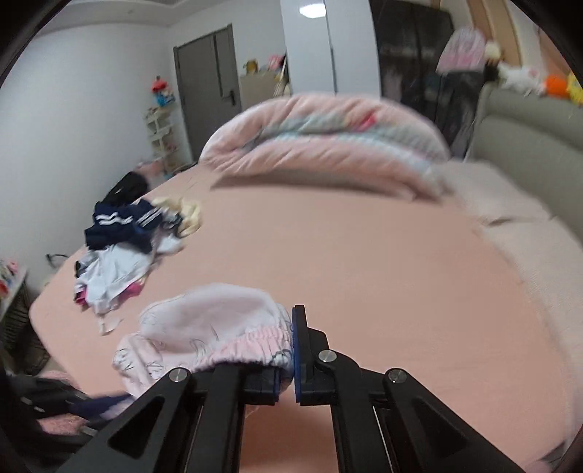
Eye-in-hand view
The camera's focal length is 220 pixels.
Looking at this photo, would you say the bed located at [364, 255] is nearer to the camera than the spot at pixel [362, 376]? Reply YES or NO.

NO

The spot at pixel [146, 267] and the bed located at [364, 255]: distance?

504 millimeters

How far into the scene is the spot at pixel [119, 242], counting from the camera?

445 millimeters

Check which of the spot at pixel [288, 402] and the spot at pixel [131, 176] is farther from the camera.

the spot at pixel [131, 176]

